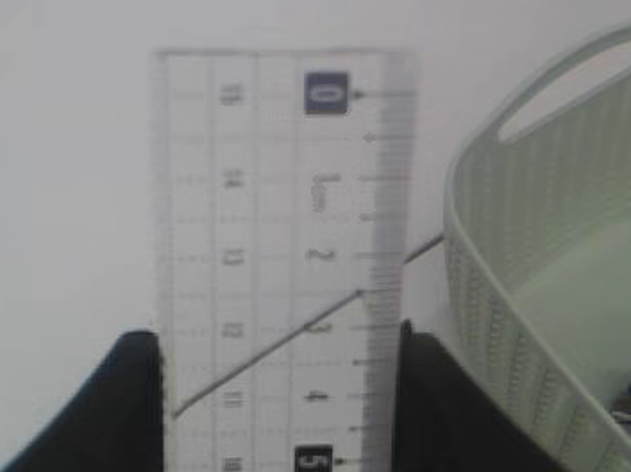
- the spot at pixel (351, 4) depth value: 0.432 metres
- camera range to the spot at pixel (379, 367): 0.117 metres
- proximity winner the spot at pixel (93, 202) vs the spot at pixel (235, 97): The spot at pixel (235, 97)
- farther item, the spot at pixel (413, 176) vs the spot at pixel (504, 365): The spot at pixel (413, 176)
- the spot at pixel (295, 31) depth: 0.423 metres
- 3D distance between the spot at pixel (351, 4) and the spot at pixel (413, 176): 0.110 metres
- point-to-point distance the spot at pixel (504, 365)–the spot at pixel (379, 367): 0.156 metres
